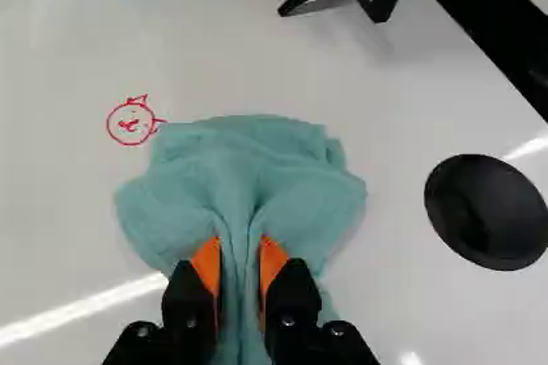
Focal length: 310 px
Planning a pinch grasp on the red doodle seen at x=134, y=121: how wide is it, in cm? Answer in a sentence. For the red doodle seen at x=134, y=121, the width is 4.1 centimetres.
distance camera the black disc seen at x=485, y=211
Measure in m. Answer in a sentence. The distance between the lens and the black disc seen at x=485, y=211 is 0.226 metres.
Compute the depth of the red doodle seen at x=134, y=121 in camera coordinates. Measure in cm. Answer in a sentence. The z-distance from the camera to the red doodle seen at x=134, y=121 is 26.2 centimetres.
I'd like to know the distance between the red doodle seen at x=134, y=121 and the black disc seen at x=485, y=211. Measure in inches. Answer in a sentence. The estimated distance from the black disc seen at x=485, y=211 to the red doodle seen at x=134, y=121 is 11.0 inches.
